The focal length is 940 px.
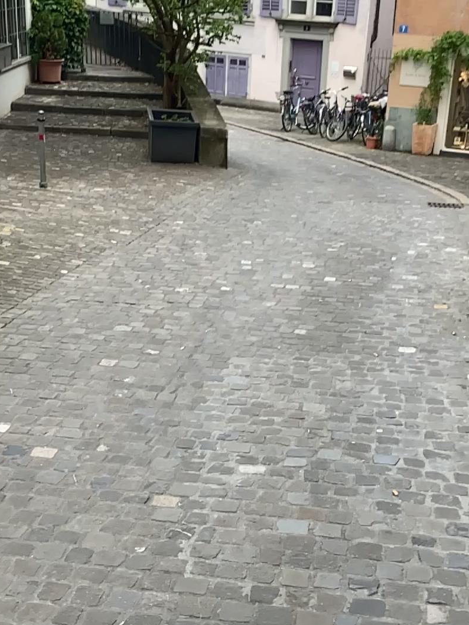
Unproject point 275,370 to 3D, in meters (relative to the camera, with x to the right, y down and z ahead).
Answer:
(0.20, 0.28, 4.59)

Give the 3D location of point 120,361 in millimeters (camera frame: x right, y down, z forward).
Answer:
(-561, 244, 4646)

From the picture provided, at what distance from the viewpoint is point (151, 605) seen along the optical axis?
8.80 ft

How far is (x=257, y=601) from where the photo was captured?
2.72 m

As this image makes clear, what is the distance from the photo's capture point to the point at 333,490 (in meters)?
3.43

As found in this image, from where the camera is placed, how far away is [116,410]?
13.5 ft

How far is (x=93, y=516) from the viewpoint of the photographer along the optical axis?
10.4 feet

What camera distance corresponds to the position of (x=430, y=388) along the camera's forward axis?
4.41 m

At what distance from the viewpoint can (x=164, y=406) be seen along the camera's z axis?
164 inches

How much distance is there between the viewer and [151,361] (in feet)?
15.3

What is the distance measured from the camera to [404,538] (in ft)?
10.2
